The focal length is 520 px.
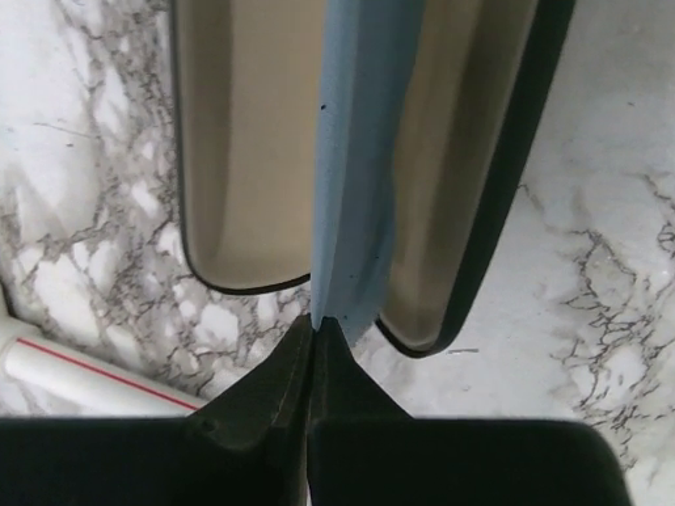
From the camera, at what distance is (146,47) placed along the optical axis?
0.193 m

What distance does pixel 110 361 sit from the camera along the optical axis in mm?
294

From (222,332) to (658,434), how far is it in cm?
19.3

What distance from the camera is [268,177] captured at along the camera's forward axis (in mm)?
179

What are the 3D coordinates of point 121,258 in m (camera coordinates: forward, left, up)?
(0.253, 0.106, -0.003)

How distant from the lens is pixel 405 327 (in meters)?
0.161

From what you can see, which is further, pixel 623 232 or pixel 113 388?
pixel 113 388

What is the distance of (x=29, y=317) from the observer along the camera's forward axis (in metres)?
0.303

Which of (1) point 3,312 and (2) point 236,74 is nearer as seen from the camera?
(2) point 236,74

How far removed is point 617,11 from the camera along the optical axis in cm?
13.8

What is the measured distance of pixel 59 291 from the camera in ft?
0.928

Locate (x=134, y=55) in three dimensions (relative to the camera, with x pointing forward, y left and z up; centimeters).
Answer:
(19.6, 7.8, 7.6)

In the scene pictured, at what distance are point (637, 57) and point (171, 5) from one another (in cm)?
12.8

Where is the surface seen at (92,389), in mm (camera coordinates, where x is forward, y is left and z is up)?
(272, 129, -72)

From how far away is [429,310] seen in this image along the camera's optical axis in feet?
0.503

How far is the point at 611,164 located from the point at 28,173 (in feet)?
0.823

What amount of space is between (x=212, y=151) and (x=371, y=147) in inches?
2.31

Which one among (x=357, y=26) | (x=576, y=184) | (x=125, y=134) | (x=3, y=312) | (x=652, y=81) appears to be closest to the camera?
(x=357, y=26)

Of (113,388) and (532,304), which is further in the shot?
(113,388)

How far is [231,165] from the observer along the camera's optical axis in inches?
6.71

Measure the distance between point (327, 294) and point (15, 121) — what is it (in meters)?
0.187

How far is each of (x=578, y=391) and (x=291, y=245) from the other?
0.126 m

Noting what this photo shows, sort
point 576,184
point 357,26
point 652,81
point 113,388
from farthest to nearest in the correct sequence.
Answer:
point 113,388
point 576,184
point 652,81
point 357,26
